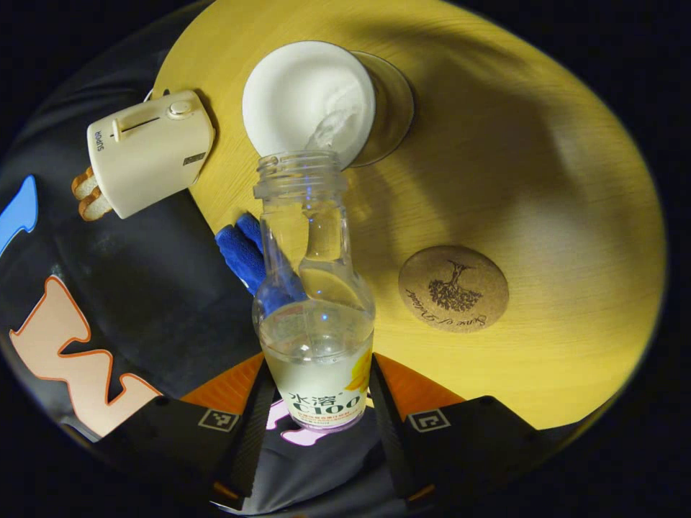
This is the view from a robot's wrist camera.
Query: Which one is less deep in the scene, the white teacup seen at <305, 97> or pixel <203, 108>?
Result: The white teacup seen at <305, 97> is nearer the lens.
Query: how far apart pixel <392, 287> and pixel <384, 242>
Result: Roughly 5.0 centimeters.
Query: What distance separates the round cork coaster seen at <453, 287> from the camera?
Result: That's 15.8 centimeters.
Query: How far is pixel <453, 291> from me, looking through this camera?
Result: 16.1 centimeters.
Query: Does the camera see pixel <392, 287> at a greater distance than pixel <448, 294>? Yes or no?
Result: yes
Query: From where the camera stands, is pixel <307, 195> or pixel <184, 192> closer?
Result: Pixel <307, 195> is nearer the lens.
